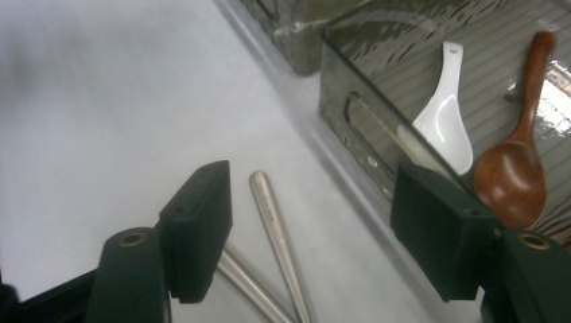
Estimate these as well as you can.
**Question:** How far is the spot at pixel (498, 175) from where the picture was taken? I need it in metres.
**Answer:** 0.180 m.

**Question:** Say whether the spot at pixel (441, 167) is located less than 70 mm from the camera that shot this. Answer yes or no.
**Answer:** No

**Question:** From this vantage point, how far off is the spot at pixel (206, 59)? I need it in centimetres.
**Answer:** 25.9 cm.

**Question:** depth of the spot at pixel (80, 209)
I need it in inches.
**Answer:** Around 8.2 in.

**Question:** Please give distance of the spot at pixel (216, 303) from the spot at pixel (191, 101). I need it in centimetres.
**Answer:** Looks like 15.5 cm.

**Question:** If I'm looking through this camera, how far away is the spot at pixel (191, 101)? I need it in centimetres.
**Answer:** 24.2 cm or so.

